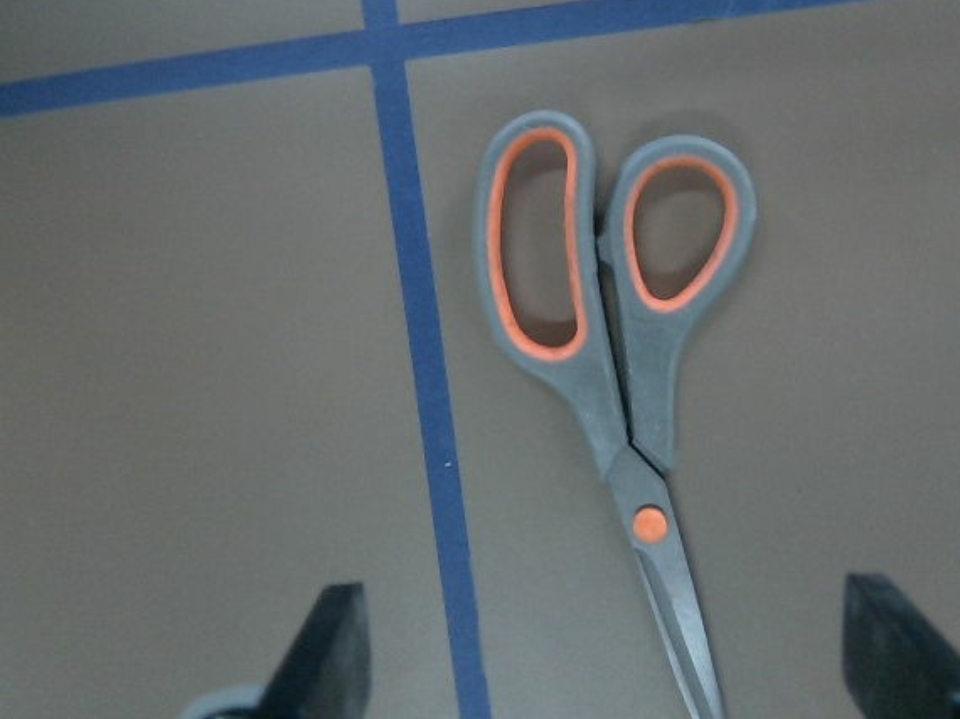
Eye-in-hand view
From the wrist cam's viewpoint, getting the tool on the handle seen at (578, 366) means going up.
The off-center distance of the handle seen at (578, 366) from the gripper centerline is two millimetres left.
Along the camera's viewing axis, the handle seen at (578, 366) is two hundred twenty-one millimetres out.
